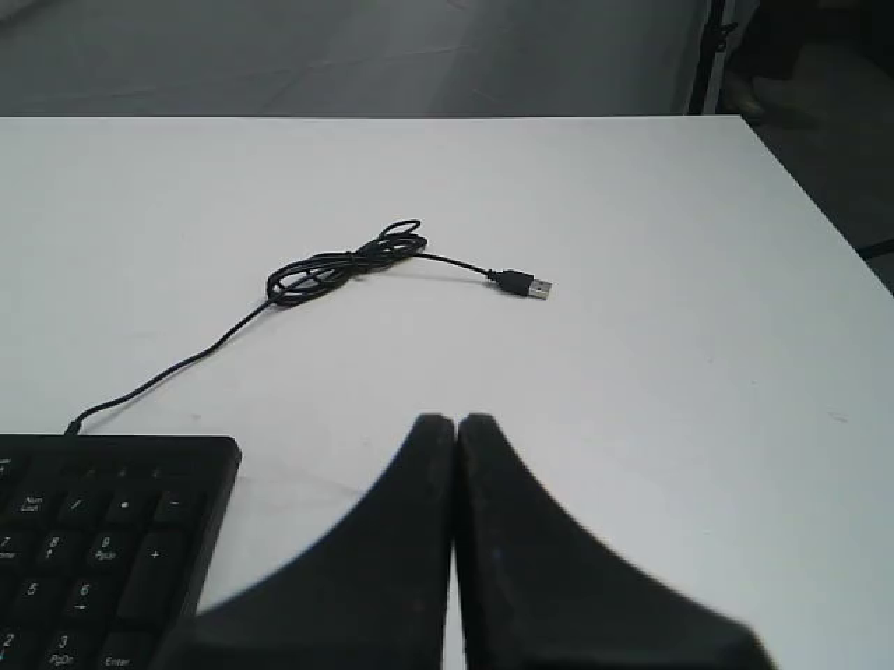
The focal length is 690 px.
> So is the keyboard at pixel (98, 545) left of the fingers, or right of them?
left
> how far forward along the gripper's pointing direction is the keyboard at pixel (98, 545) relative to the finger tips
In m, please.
around 0.106m
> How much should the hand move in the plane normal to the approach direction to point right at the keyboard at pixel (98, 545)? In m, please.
left: 0.126m, down: 0.094m
